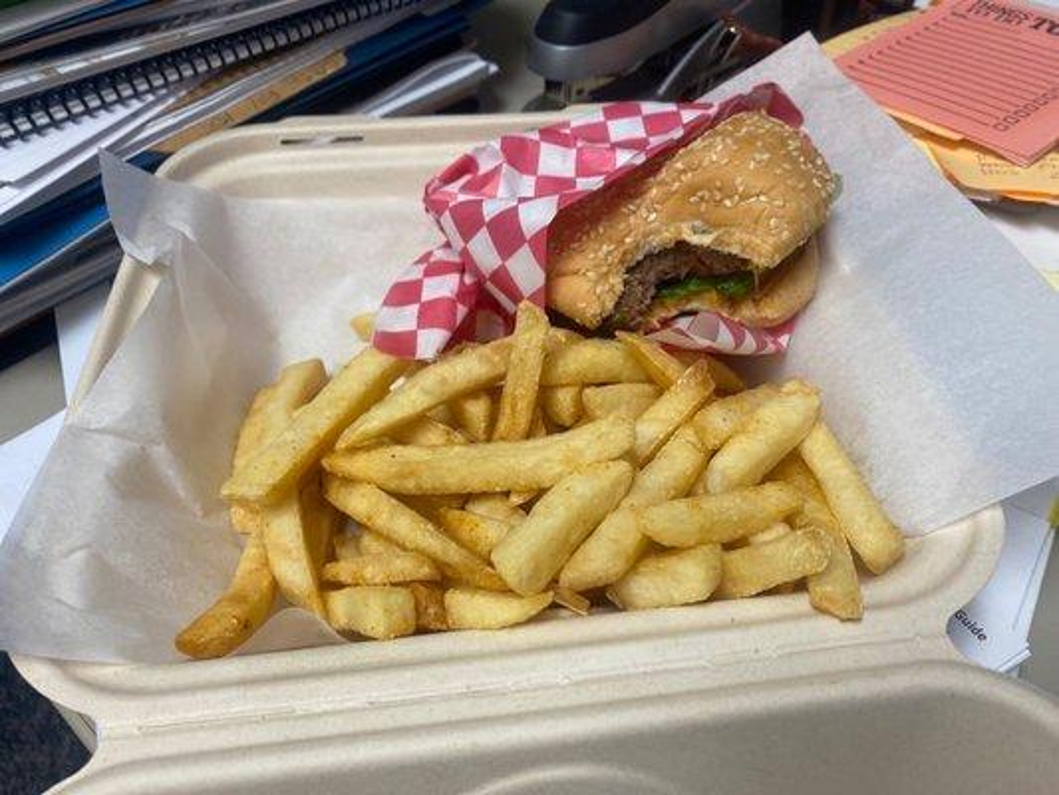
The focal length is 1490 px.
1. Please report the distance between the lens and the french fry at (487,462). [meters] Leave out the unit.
0.399
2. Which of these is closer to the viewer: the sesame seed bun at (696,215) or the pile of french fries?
pile of french fries
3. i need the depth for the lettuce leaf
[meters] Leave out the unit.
0.473
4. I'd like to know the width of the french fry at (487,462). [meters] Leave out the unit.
0.012
